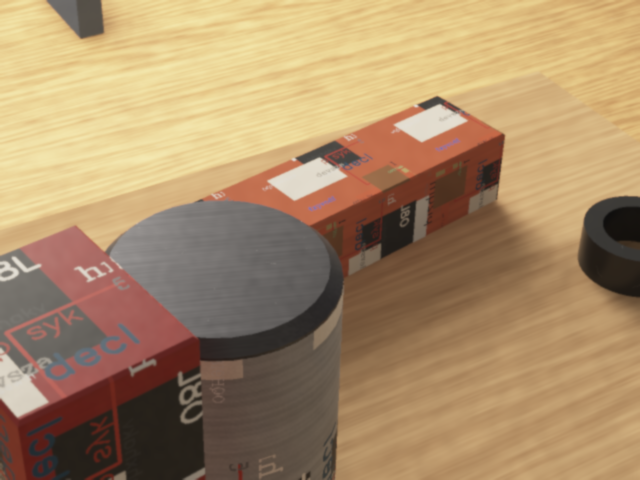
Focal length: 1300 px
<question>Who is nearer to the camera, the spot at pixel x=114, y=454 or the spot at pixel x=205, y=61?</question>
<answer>the spot at pixel x=114, y=454</answer>
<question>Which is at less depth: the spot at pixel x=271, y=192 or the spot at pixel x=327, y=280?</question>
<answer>the spot at pixel x=327, y=280</answer>
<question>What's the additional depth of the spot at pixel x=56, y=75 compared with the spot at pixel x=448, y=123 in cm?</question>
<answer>169.6 cm</answer>
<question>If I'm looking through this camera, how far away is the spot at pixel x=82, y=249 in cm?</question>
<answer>26.3 cm</answer>
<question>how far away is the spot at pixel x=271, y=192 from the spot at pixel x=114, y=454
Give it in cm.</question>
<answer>30.6 cm</answer>
